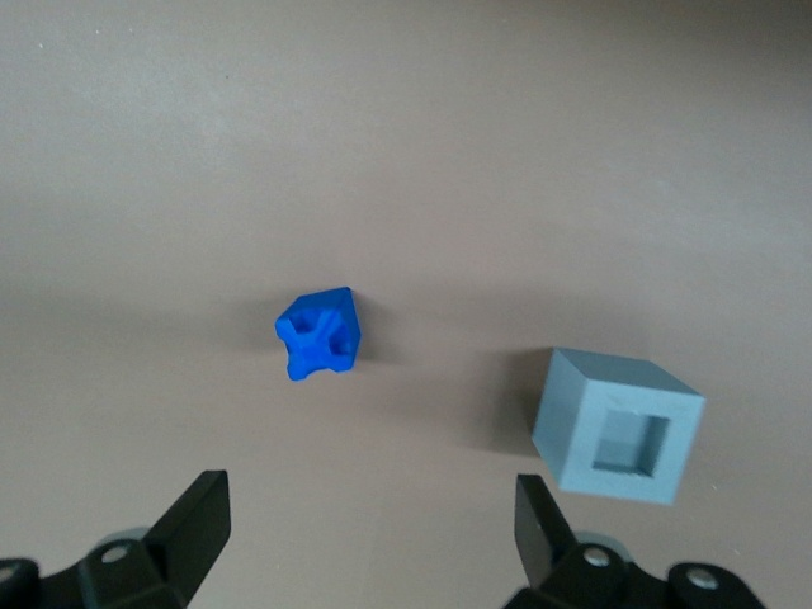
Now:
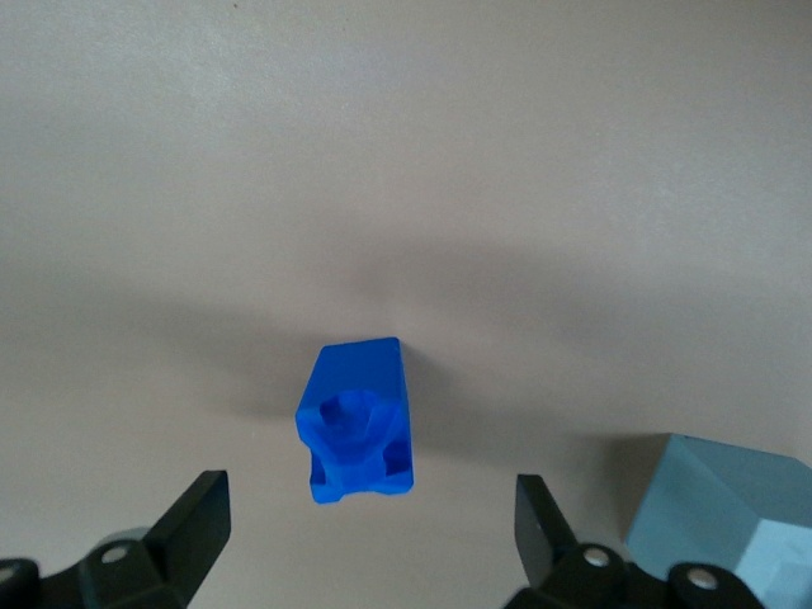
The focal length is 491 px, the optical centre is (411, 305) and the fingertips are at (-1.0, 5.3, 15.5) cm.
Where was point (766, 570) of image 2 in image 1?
[597, 416]
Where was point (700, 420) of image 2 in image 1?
[574, 336]
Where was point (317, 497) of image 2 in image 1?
[291, 376]
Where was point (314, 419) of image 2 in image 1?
[287, 325]
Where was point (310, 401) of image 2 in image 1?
[285, 316]
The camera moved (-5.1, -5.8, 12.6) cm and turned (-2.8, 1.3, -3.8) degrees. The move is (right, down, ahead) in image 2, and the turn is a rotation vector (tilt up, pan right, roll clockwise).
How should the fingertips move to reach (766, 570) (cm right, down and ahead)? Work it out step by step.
In image 1: (597, 416)
Lens distortion: small
Corrected for the turn = (597, 416) rotated by (2.8, -1.3, 3.8) degrees = (576, 402)
Shift in x = 576 - 766 = -190 px
Pixels from centre = 576 - 411 = 165 px
Depth = (focal length · move right - pixels from centre · move ahead) / shift = (491 · (-5.1) - 165 · 12.6) / (-190) = (-2504.1 - 2079) / (-190) = -4583.1 / (-190) = 24.1 cm
Right of the camera ≈ 17.7 cm
Down from the camera ≈ 13.2 cm
From the fingertips = (right, down, depth) - fingertips = (17.7, 13.2, 24.1) - (-1.0, 5.3, 15.5) = (18.7, 7.9, 8.6) cm
Between the fingers? no
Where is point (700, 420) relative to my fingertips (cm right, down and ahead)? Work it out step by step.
In image 1: (574, 336)
Lens distortion: small
Corrected for the turn = (574, 336) rotated by (2.8, -1.3, 3.8) degrees = (560, 322)
Shift in x = 560 - 700 = -140 px
Pixels from centre = 560 - 411 = 149 px
Depth = (focal length · move right - pixels from centre · move ahead) / shift = (491 · (-5.1) - 149 · 12.6) / (-140) = (-2504.1 - 1877.4) / (-140) = -4381.5 / (-140) = 31.3 cm
Right of the camera ≈ 18.7 cm
Down from the camera ≈ 7.5 cm
From the fingertips = (right, down, depth) - fingertips = (18.7, 7.5, 31.3) - (-1.0, 5.3, 15.5) = (19.7, 2.2, 15.8) cm
Between the fingers? no
